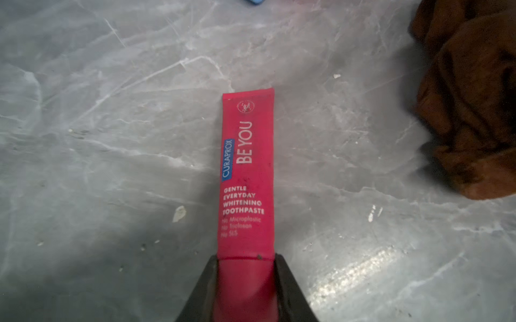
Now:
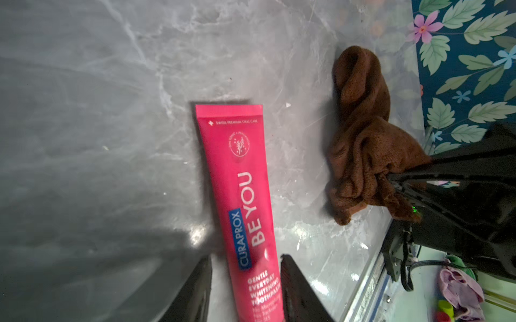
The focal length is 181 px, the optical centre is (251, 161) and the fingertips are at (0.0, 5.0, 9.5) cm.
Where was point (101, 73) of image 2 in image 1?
[205, 86]
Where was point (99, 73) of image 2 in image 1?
[204, 87]
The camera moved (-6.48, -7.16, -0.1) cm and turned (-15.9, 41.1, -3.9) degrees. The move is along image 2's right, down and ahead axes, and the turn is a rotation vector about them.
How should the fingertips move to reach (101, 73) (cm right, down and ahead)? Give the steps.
Match in image 1: (205, 86)
Lens distortion: small
Without the rotation = (205, 86) rotated by (15.9, -41.1, 3.9) degrees = (-52, -102)
Shift in y = -102 − 73 = -175 px
Pixels from centre = -102 − 161 = -263 px
Depth = (focal length × move down − pixels from centre × move ahead) / shift = (181 × (-7.16) − (-263) × (-0.1)) / (-175) = (-1295.96 − 26.3) / (-175) = -1322.26 / (-175) = 7.6 cm
Right of the camera ≈ -6.3 cm
Down from the camera ≈ -3.5 cm
Offset = (right, down, depth) − fingertips = (-6.3, -3.5, 7.6) − (0.0, 5.0, 9.5) = (-6.3, -8.5, -1.9) cm
Between the fingers? no
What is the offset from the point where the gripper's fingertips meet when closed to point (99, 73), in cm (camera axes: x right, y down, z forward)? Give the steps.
Match in image 1: (204, 87)
Lens distortion: small
Without the rotation = (204, 87) rotated by (15.9, -41.1, 3.9) degrees = (-56, -101)
Shift in y = -101 − 73 = -174 px
Pixels from centre = -101 − 161 = -262 px
Depth = (focal length × move down − pixels from centre × move ahead) / shift = (181 × (-7.16) − (-262) × (-0.1)) / (-174) = (-1295.96 − 26.2) / (-174) = -1322.16 / (-174) = 7.6 cm
Right of the camera ≈ -6.4 cm
Down from the camera ≈ -3.5 cm
Offset = (right, down, depth) − fingertips = (-6.4, -3.5, 7.6) − (0.0, 5.0, 9.5) = (-6.4, -8.5, -1.9) cm
Between the fingers? no
